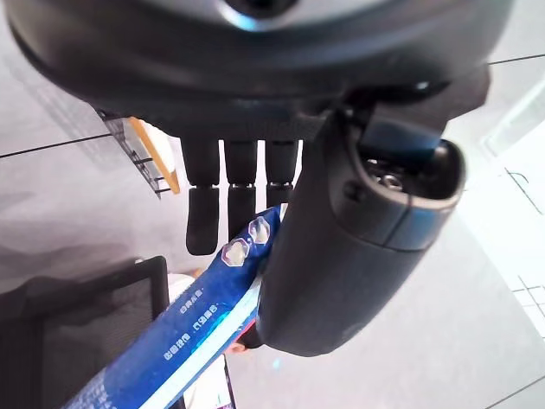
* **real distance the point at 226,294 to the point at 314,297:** 41 mm
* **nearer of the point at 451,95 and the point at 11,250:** The point at 451,95
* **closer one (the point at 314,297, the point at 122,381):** The point at 314,297
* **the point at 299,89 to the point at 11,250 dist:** 1135 mm
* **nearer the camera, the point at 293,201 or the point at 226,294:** The point at 293,201
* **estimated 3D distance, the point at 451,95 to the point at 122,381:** 120 mm
